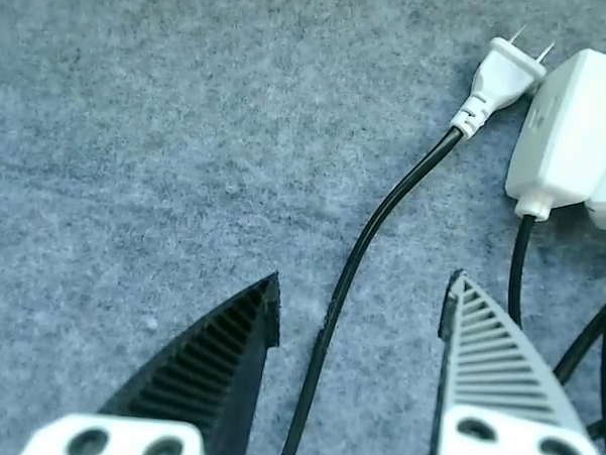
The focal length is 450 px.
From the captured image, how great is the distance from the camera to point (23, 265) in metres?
0.162

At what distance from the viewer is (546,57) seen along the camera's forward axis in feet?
0.567

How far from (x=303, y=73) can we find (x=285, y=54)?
10 mm

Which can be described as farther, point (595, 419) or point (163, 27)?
point (163, 27)

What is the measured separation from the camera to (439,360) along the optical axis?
15.2cm

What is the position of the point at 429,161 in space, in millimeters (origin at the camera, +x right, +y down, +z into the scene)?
(43, -22, 155)

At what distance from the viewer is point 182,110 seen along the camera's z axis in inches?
6.74

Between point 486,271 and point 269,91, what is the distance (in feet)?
0.335

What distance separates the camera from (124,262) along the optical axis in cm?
16.1

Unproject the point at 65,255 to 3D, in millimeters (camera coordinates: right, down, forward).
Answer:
(-84, 10, 162)

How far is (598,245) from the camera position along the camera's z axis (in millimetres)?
159

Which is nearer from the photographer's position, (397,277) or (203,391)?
(203,391)

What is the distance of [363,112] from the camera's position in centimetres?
16.9

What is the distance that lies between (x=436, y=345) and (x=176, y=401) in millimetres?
96

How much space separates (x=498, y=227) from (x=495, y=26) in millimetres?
79

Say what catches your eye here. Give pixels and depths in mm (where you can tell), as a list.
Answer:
- black cord [367,236]
- lone plug [503,74]: 161 mm

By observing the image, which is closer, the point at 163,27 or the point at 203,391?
the point at 203,391

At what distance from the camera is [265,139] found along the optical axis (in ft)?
0.552
